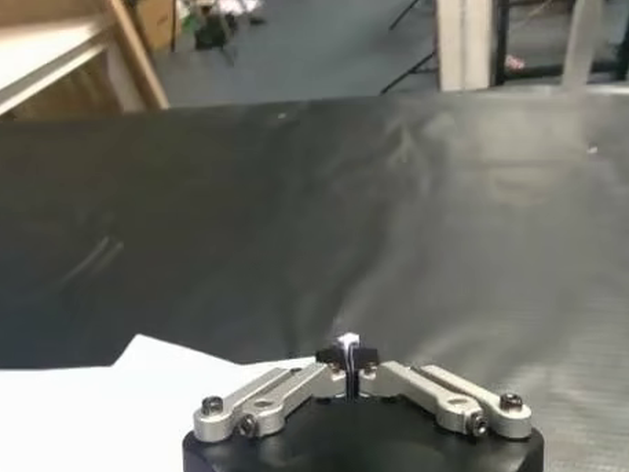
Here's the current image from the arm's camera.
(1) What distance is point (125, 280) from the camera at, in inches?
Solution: Approximately 13 in.
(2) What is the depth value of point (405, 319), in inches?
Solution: It's about 10 in away.
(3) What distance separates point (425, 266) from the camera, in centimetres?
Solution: Estimated at 28 cm.
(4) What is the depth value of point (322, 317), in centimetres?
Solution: Roughly 27 cm.
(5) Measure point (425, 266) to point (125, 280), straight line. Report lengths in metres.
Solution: It's about 0.21 m.
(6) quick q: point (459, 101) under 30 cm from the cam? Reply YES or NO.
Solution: NO
